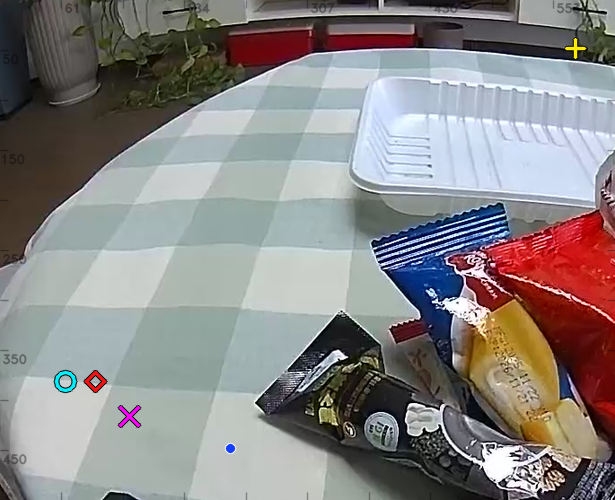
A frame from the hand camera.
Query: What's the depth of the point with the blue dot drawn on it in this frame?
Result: Roughly 24.0 centimetres.
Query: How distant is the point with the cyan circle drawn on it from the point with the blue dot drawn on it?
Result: Roughly 11.4 centimetres.
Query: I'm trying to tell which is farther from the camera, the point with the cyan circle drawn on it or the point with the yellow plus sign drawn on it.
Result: The point with the yellow plus sign drawn on it.
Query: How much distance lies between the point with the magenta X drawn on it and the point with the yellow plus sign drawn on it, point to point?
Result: Roughly 218.2 centimetres.
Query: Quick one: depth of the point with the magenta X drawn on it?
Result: Roughly 26.3 centimetres.
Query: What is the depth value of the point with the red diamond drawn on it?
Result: Roughly 28.6 centimetres.
